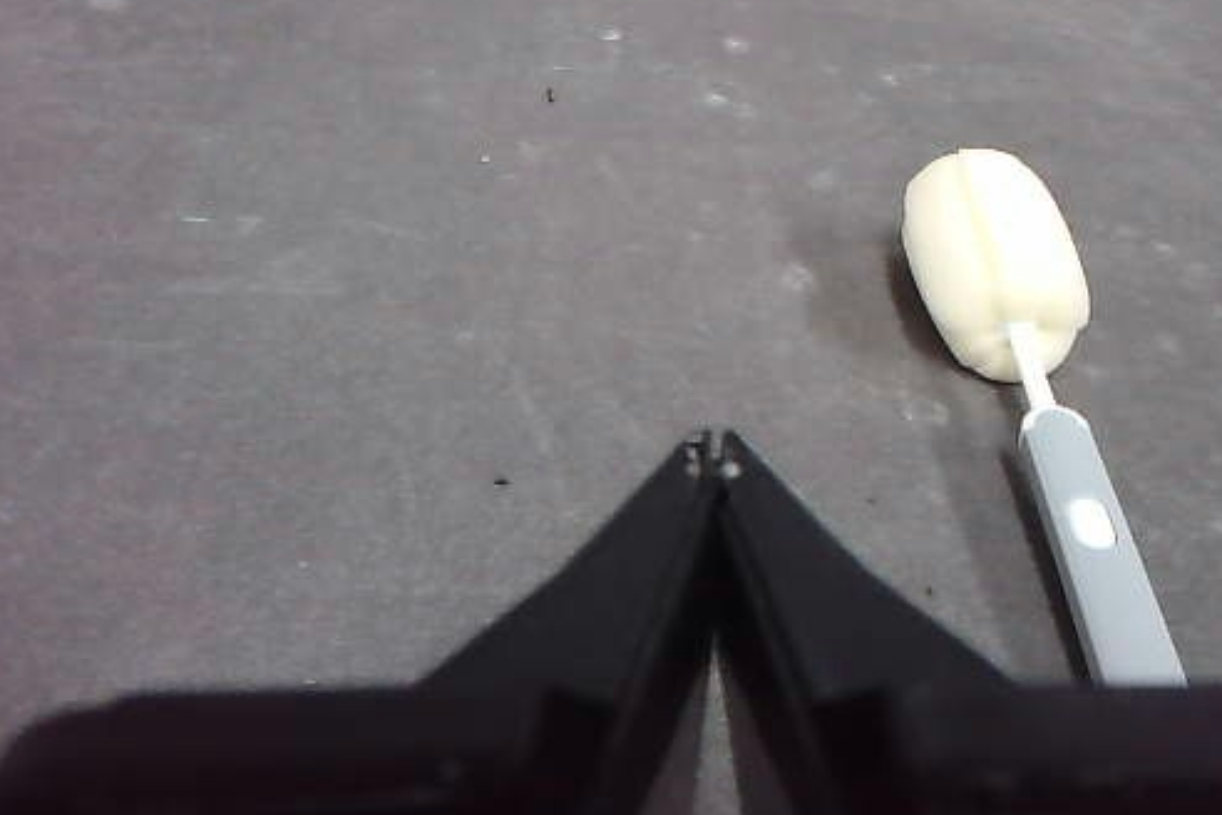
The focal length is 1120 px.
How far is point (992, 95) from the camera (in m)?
0.562
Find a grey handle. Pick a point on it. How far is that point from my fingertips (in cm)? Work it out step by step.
Where the fingertips would meet: pixel (711, 470), depth ~ 13.3 cm
Grey handle: pixel (1116, 607), depth ~ 26.1 cm
Ahead = object depth - fingertip depth = 26.1 - 13.3 = 12.8 cm
Right of the fingertips ~ 9.3 cm
Down from the fingertips ~ 5.7 cm
Distance = sqrt(ahead**2 + right**2 + down**2) = sqrt(12.8**2 + 9.3**2 + 5.7**2) = 16.8 cm
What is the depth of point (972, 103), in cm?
55.0
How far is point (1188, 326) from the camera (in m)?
0.402
